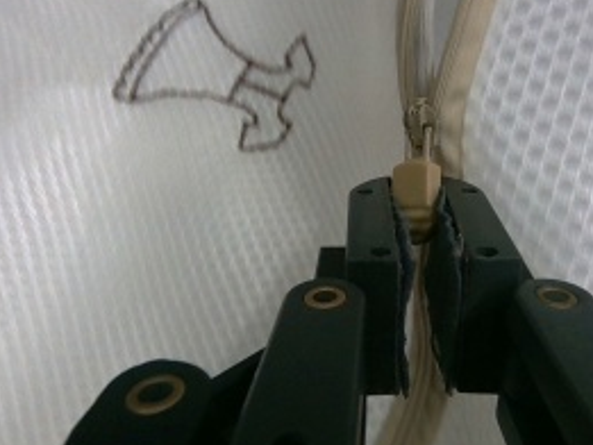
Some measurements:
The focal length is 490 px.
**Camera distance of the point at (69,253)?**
16.7 cm

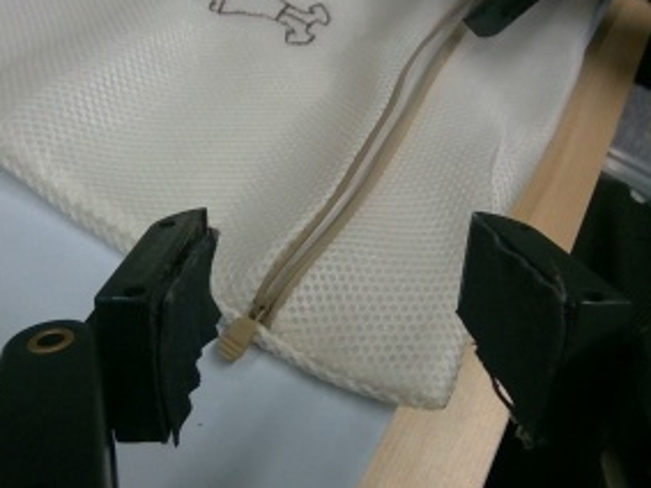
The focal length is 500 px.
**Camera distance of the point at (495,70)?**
29.8 cm

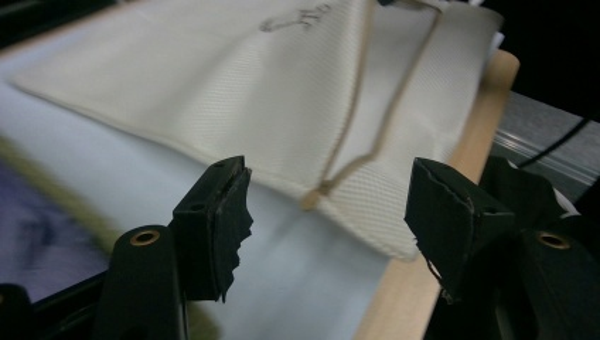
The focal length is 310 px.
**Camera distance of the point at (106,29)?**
41.1 cm

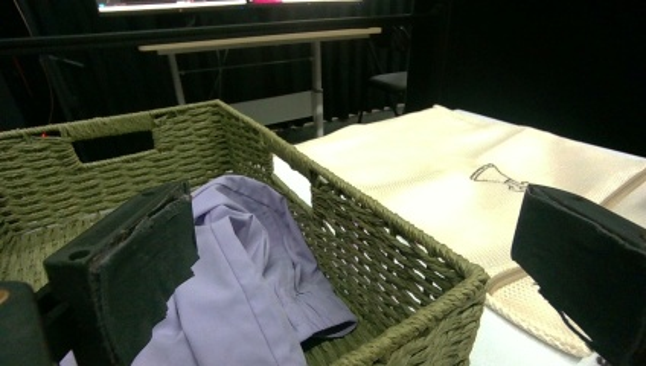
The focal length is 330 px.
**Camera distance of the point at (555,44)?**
97.6 cm

